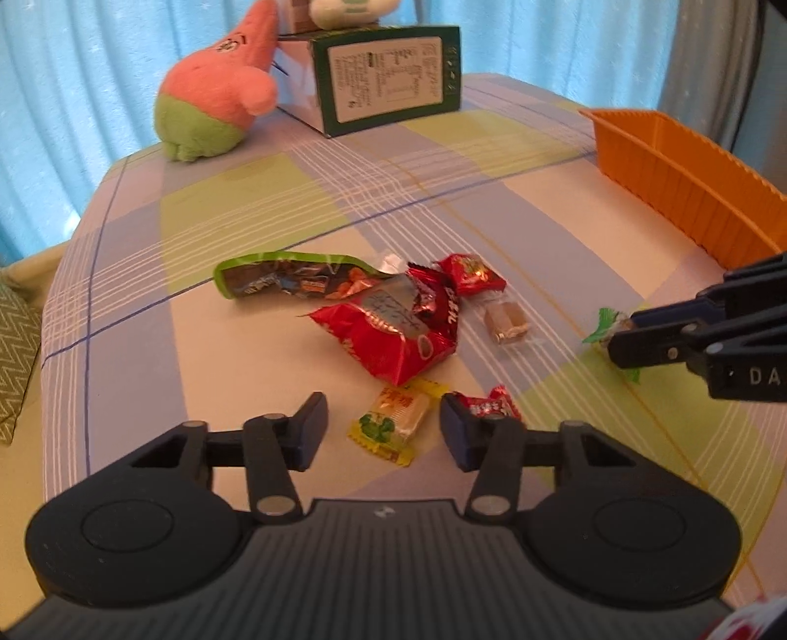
Estimate how far the green-edged bag near 290,278 lies from the red packet near 389,340 in the physical scene. Use centimeters. Return JSON. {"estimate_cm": 7.9}
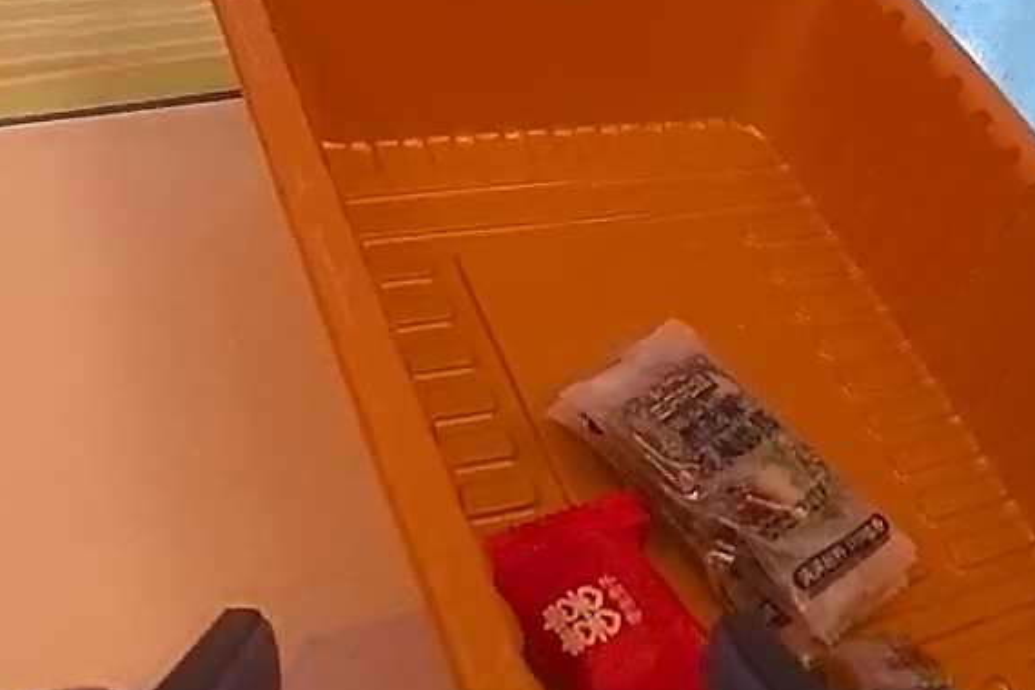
Estimate how far the silver packet near 725,473 lies from the orange tray near 917,109 in the physical scene. Use centimeters. Return JSON. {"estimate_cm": 14.4}
